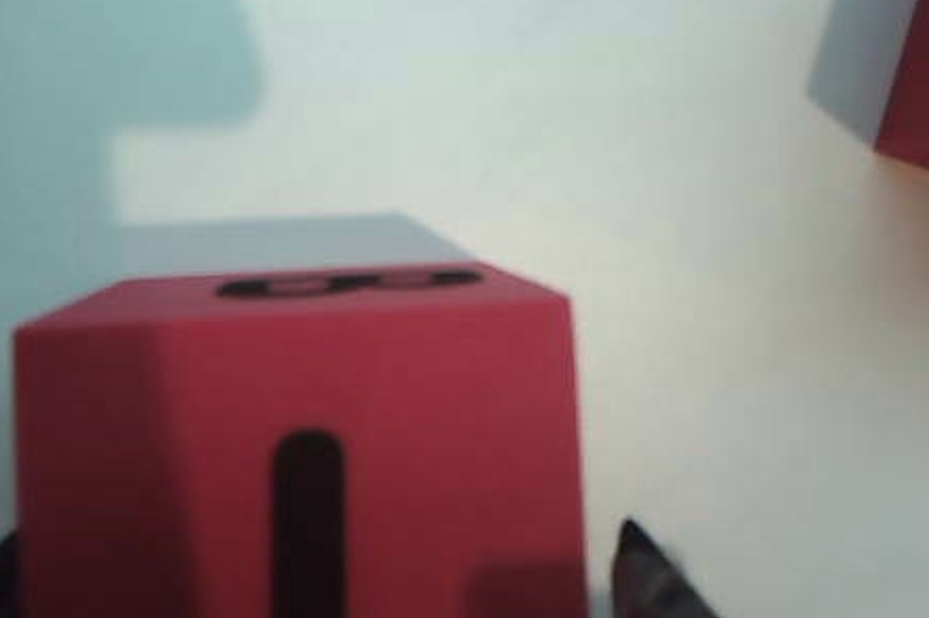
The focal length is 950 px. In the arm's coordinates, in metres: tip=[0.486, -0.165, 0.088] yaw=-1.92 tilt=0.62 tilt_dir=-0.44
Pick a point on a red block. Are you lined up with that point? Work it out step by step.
Red block: pixel (299, 486)
Going straight down, the gripper lands at: (332, 555)
Gap right in the picture ≈ -0.003 m
Gap up in the picture ≈ 0.009 m
Picture right, in the arm's axes = (cos(yaw), sin(yaw)) = (cos(-1.92), sin(-1.92)) = (-0.342, -0.940)
Picture up, in the arm's axes = (-sin(yaw), cos(yaw)) = (0.940, -0.342)
Move = gap right · picture right + gap up · picture up = -0.003 · (-0.342, -0.940) + 0.009 · (0.940, -0.342) = (0.009, 0.000) m
Goal = tip + move = (0.486, -0.165) + (0.009, 0.000) = (0.495, -0.165) m
Length of the move = √(0.009² + 0.000²) = 0.009 m
Lined up (within 0.02 m)? 0.009 < 0.02, so yes
